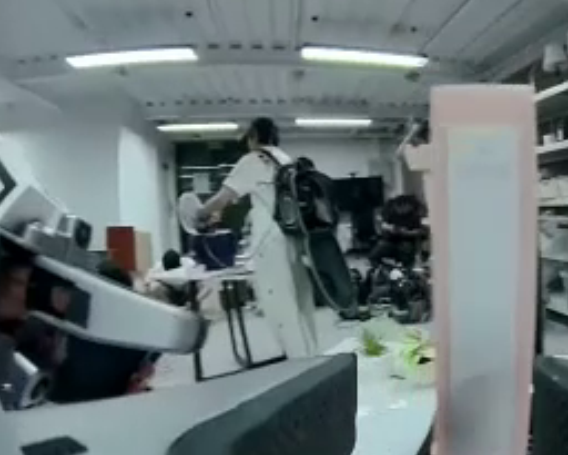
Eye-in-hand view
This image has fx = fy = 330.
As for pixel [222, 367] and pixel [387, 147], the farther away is pixel [387, 147].
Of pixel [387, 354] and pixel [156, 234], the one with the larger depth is pixel [156, 234].
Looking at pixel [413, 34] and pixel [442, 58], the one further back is pixel [442, 58].
